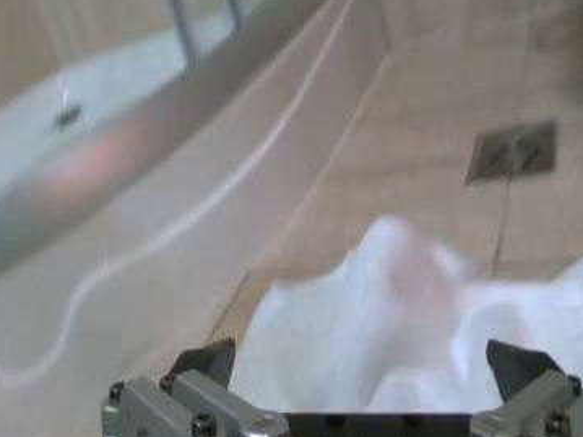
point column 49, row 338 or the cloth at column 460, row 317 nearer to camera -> the cloth at column 460, row 317
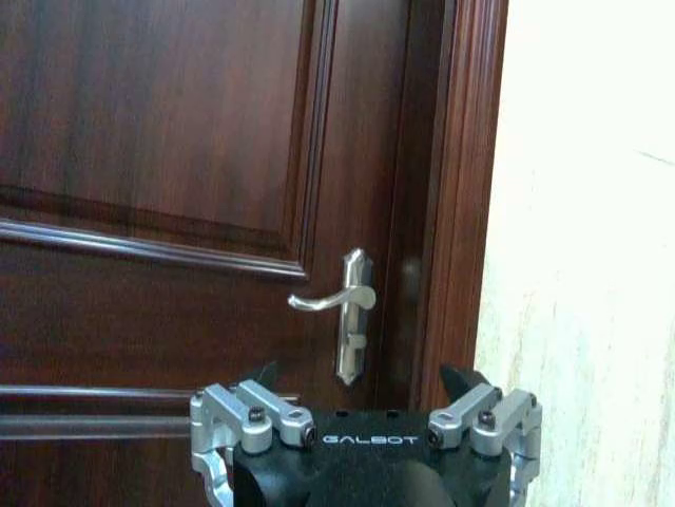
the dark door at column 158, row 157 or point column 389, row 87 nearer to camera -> the dark door at column 158, row 157
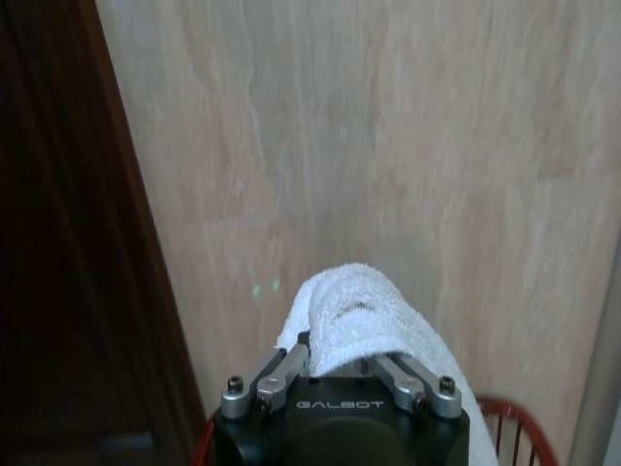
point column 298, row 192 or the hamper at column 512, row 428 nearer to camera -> point column 298, row 192
